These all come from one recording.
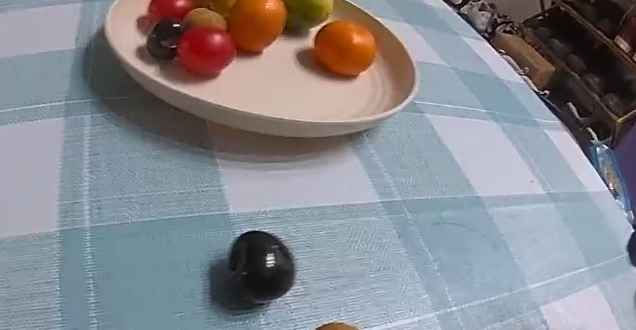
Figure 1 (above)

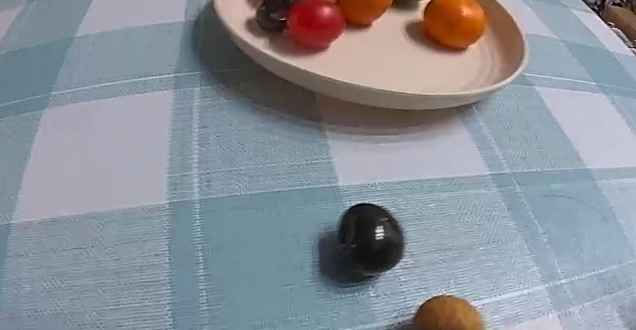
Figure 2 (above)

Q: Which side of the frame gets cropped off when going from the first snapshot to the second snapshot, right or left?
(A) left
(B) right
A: (B)
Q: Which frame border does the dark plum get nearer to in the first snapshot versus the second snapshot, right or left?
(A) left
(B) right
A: (A)
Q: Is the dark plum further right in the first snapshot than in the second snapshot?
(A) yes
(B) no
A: (B)
